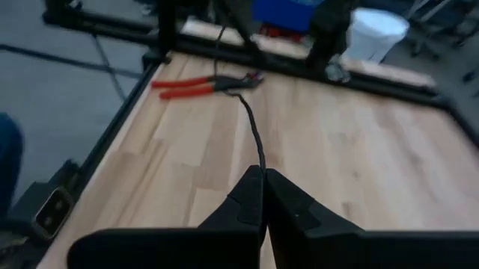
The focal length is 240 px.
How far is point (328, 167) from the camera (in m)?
0.416
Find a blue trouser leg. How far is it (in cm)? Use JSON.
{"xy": [10, 134], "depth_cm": 52.9}
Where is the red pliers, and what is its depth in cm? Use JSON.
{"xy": [225, 83], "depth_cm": 50.7}
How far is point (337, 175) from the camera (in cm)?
40.6
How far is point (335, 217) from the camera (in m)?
0.064
